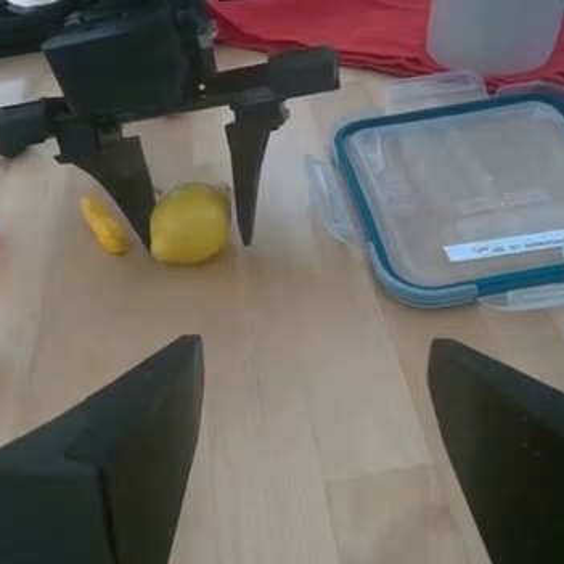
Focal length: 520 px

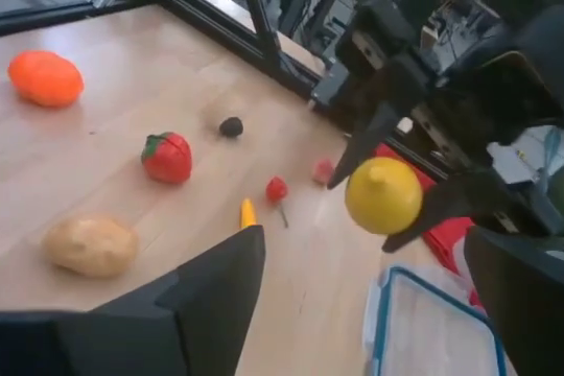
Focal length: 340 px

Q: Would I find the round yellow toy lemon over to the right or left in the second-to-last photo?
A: Left.
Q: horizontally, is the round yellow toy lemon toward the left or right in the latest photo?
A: Right.
